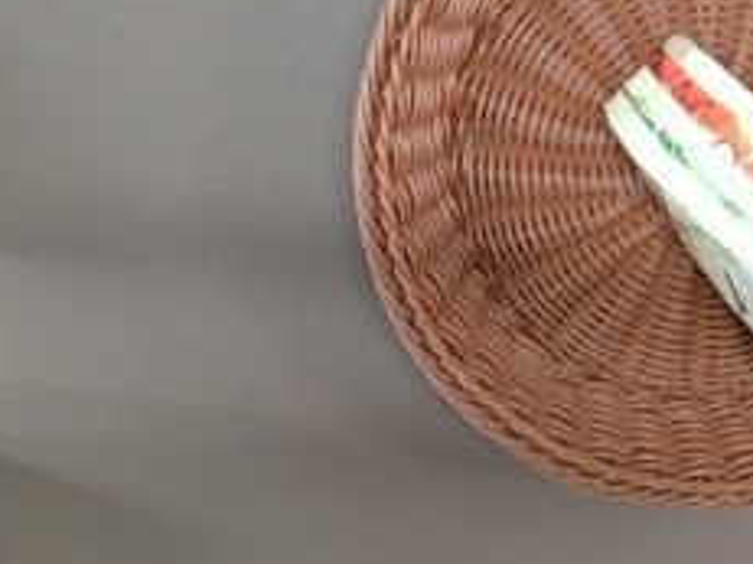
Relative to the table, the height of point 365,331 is 0.000 meters.
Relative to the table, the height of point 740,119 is 0.060 meters.
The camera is 0.563 meters above the table.
